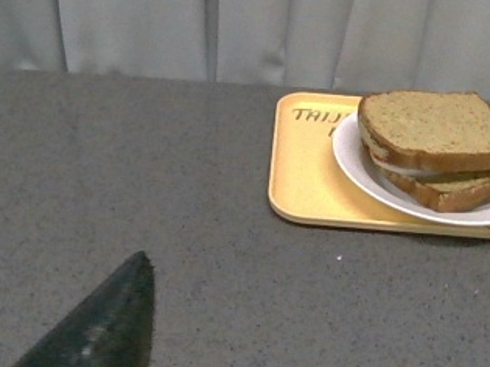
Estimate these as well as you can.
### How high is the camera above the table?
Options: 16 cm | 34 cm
34 cm

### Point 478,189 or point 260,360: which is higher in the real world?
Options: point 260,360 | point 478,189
point 478,189

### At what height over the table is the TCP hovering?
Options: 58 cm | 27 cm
27 cm

